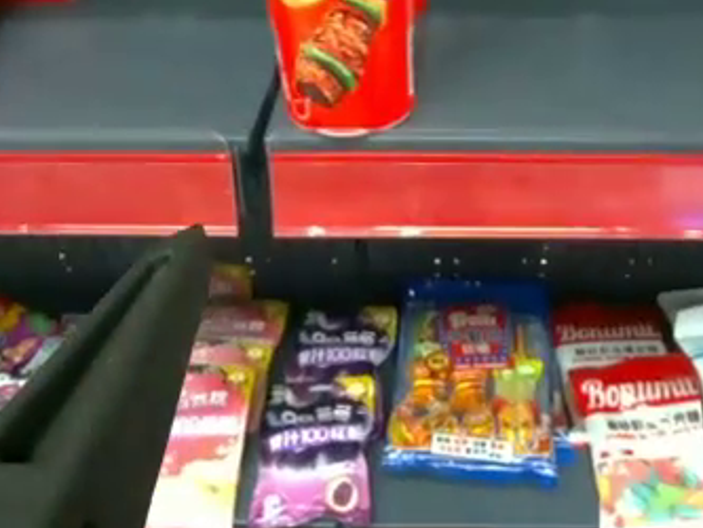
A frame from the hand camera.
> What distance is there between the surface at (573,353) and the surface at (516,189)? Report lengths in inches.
16.8 in
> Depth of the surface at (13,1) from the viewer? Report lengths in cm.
47.6 cm
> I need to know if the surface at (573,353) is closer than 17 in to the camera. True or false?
False
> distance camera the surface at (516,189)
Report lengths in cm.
31.4 cm
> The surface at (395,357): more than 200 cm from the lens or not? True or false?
False
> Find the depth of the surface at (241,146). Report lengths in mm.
336 mm
